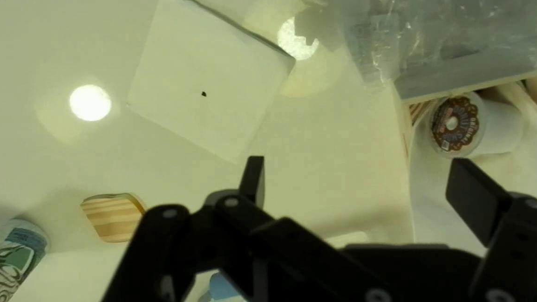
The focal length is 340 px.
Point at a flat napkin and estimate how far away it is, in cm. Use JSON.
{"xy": [209, 73], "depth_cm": 30.4}
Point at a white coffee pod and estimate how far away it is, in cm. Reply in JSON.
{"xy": [456, 125], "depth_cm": 23.2}
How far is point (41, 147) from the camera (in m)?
0.369
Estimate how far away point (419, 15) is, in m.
0.258
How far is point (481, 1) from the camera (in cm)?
24.9
